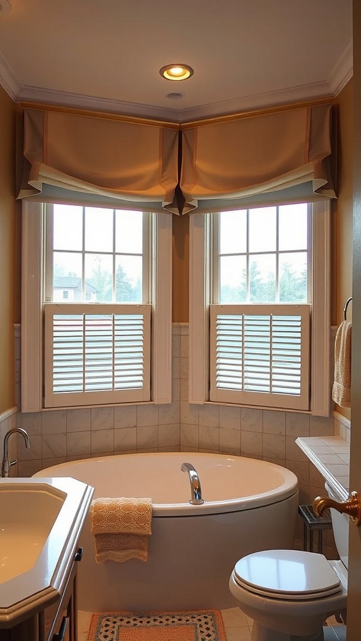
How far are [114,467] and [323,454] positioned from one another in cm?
138

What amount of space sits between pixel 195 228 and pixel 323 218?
886 millimetres

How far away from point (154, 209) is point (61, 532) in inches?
101

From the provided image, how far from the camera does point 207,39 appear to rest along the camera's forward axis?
2.60 metres

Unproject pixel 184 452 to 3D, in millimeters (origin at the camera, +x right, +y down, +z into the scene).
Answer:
(28, 917, 3621)

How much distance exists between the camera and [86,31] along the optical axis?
2.54m

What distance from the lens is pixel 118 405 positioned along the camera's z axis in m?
3.54

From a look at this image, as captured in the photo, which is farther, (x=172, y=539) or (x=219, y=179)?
(x=219, y=179)

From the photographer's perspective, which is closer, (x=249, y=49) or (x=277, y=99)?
(x=249, y=49)

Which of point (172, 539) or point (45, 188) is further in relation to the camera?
point (45, 188)

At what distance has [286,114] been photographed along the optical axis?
3.21 meters

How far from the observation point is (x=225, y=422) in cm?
359

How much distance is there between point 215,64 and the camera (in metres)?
2.85

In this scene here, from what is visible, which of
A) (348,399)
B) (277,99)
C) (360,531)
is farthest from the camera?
(277,99)

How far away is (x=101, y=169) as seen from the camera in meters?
3.35

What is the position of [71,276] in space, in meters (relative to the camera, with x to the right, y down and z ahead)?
(-0.73, -0.29, 3.50)

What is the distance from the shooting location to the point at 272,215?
350 cm

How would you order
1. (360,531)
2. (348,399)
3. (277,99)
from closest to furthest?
(360,531) < (348,399) < (277,99)

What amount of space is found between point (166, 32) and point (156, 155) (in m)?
1.00

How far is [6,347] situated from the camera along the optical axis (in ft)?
10.1

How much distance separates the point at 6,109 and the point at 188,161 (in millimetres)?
1184

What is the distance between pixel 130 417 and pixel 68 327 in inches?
29.9

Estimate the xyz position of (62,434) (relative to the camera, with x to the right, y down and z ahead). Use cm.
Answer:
(-77, 74, 340)
